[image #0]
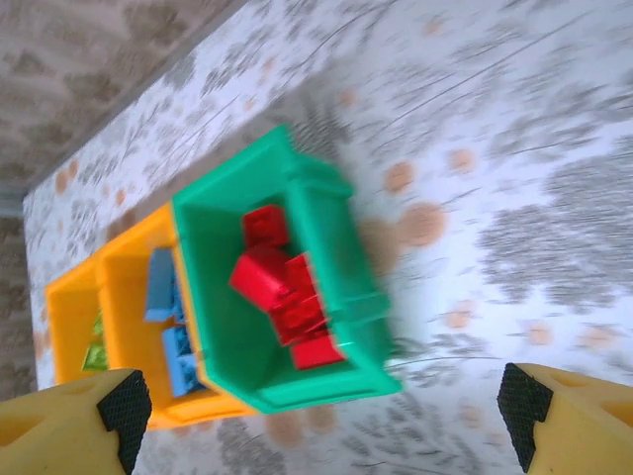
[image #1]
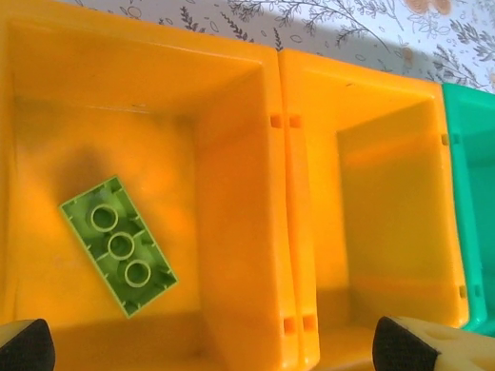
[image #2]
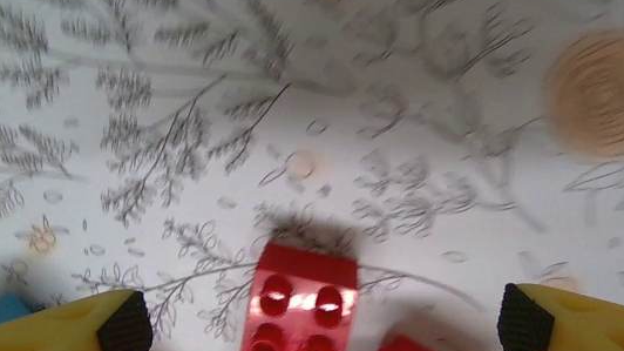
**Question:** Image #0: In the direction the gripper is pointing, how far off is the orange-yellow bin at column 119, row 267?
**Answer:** Around 0.251 meters

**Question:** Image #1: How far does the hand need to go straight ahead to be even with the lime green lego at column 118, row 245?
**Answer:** Around 0.090 meters

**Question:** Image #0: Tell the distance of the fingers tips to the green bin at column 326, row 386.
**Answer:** Around 0.178 meters

